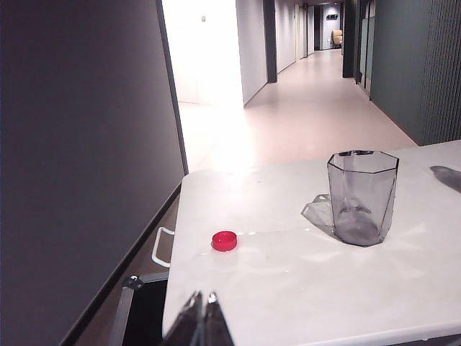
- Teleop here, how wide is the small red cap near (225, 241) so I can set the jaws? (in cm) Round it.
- 3 cm
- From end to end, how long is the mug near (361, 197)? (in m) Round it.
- 0.12 m
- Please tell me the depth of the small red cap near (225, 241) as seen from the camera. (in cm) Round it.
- 44 cm
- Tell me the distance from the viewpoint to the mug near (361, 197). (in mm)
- 387 mm
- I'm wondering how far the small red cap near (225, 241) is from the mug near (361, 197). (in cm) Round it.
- 18 cm
